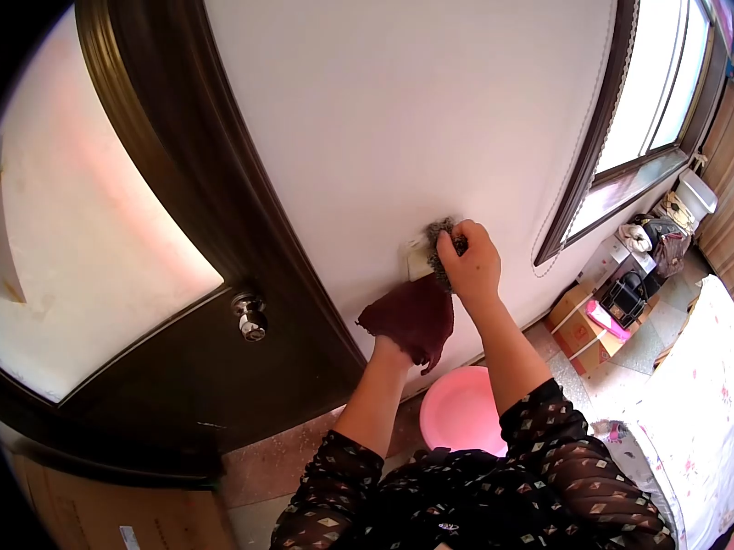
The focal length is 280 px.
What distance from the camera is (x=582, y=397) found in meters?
0.983

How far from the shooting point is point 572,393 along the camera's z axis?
1.005m

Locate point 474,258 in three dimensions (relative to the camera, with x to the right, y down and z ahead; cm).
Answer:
(12.5, -2.0, 31.5)

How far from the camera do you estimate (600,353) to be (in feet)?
2.845

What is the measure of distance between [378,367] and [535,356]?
0.633 ft

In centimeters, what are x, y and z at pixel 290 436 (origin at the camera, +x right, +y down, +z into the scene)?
(-38.8, 76.5, 116.4)

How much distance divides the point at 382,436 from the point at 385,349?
0.114 meters

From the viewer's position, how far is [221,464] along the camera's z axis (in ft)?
3.486

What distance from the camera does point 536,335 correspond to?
123.6 centimetres

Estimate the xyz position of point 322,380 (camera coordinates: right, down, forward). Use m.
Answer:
(-0.186, 0.418, 1.061)

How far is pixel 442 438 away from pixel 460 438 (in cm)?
7.8

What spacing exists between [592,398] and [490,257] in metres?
1.327

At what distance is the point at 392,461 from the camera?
105.4cm

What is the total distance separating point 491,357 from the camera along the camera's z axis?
0.291m

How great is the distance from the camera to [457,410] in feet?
2.698

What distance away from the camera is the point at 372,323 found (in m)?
0.367
